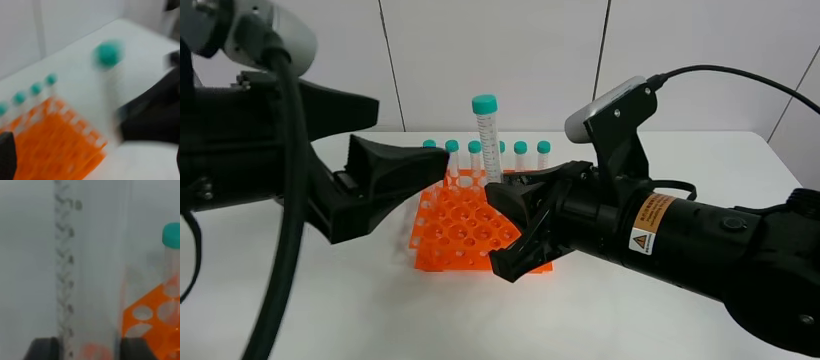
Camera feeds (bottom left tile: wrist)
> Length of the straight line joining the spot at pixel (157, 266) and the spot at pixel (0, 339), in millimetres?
175 millimetres
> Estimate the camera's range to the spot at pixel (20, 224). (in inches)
22 inches
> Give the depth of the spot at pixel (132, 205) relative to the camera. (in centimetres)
57 centimetres
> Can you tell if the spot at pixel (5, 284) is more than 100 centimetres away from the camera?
no
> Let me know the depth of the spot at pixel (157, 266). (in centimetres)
49 centimetres
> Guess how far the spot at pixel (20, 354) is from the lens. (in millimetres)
413 millimetres
